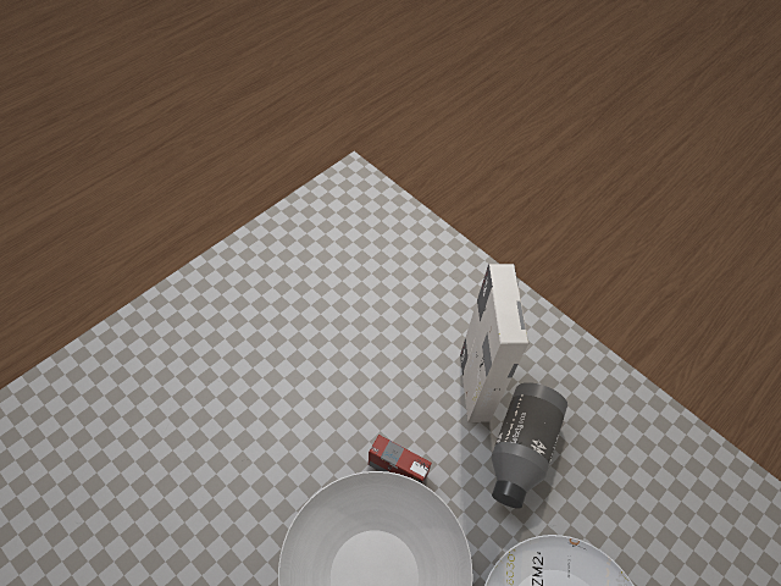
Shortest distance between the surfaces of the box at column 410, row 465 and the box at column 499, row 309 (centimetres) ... 7.2 centimetres
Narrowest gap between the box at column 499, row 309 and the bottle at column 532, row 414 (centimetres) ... 1.2 centimetres
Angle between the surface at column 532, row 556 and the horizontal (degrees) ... 31°
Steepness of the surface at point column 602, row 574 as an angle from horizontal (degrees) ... 31°
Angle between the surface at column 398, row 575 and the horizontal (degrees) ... 0°
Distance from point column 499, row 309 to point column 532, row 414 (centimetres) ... 14.1 centimetres
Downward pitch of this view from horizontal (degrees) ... 57°
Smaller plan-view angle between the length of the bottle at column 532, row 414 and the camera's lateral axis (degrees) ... 66°
